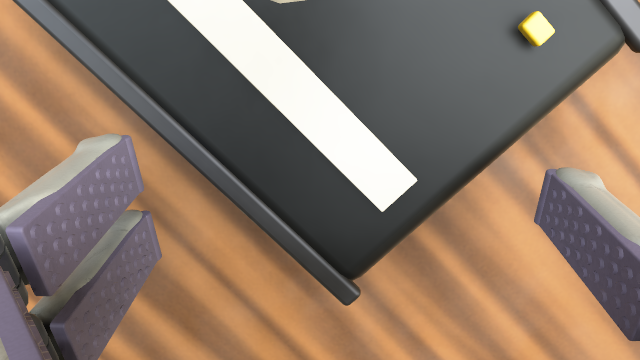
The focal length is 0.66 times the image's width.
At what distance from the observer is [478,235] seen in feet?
0.625

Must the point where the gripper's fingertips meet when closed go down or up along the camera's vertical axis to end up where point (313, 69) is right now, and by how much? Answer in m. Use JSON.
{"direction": "up", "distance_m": 0.038}

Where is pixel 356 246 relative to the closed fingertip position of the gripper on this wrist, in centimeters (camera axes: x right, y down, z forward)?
(0.6, 1.7, 0.8)

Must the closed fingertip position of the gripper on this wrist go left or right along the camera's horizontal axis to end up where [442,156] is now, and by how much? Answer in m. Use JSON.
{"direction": "right", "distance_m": 0.031}

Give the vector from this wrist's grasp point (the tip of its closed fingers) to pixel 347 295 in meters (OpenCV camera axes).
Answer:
(0.003, 0.034, 0.012)

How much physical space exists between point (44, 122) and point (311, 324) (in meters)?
0.150

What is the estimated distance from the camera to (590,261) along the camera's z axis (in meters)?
0.105

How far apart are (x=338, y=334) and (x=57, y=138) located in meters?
0.155

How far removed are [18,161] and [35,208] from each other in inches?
4.93

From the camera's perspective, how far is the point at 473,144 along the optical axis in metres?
0.130

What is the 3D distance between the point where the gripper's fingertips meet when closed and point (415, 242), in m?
0.074

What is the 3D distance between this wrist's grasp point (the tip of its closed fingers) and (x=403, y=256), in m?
0.076

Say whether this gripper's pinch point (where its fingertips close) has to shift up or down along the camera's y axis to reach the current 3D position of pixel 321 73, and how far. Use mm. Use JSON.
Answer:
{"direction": "up", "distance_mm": 37}

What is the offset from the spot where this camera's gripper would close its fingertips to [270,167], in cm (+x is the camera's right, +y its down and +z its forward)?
(-2.2, -0.9, 0.2)

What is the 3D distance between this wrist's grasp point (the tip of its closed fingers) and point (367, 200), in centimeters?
1.0

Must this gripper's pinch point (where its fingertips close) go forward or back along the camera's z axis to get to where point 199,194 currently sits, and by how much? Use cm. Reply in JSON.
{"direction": "forward", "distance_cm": 5.8}

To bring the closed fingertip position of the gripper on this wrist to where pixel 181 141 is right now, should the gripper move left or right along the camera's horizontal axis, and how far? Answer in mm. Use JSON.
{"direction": "left", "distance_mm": 49}

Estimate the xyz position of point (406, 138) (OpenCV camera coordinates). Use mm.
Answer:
(26, -13, 130)

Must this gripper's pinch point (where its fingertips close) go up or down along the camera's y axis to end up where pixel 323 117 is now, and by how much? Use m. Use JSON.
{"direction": "up", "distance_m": 0.024}

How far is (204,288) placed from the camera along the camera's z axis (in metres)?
0.202
